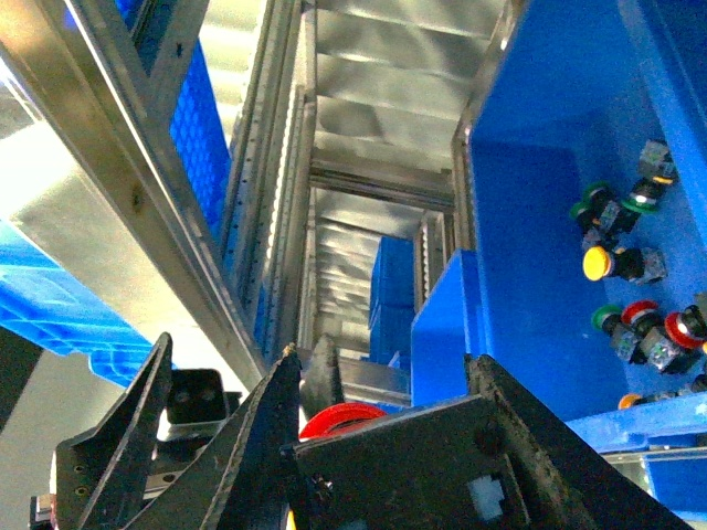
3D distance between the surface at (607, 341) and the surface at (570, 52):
35.8 cm
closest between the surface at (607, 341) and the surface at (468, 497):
The surface at (468, 497)
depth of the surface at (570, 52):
53.1 cm
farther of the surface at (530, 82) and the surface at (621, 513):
The surface at (530, 82)
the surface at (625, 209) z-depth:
50.9 cm
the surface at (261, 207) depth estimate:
75.9 cm
